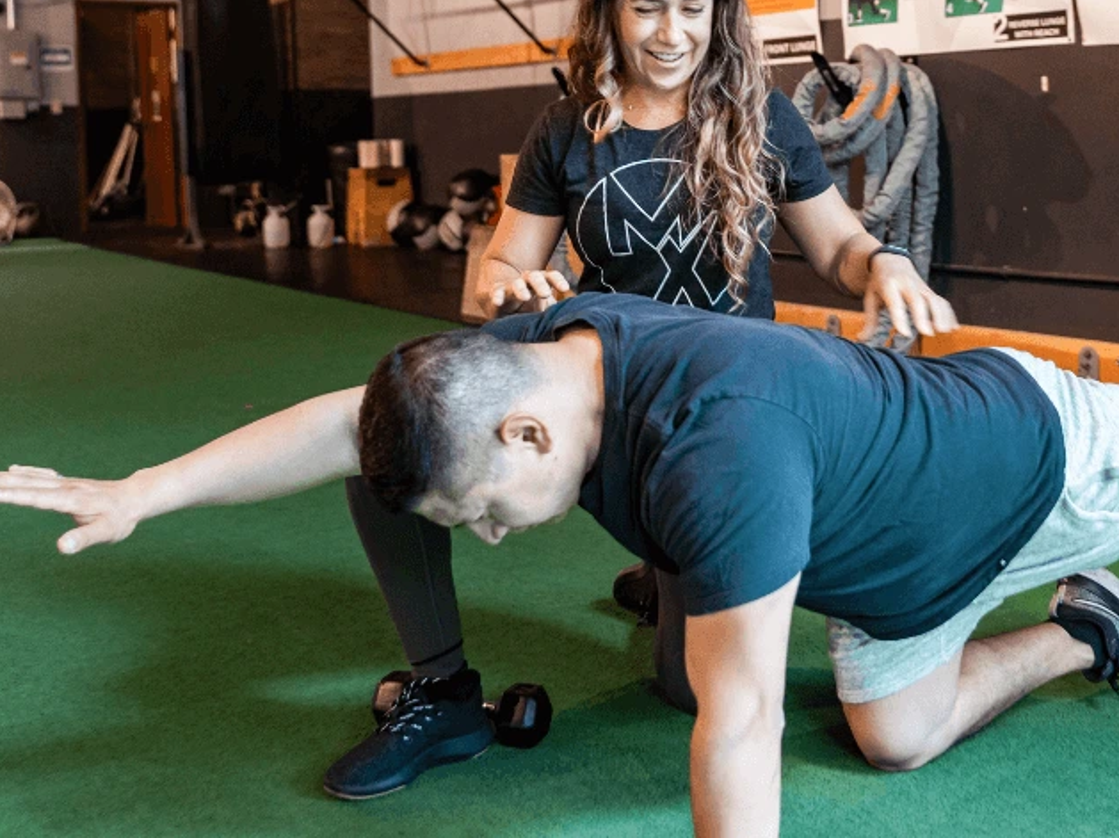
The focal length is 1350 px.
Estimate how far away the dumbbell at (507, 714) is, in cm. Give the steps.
Endpoints: (374, 691), (551, 720)
True size ≈ 24.9 cm
Apparent size = √((551 - 374)² + (720 - 691)²) = 179 px
Depth = focal length · true size / apparent size = 1350 · 24.9 / 179 = 187.8 cm
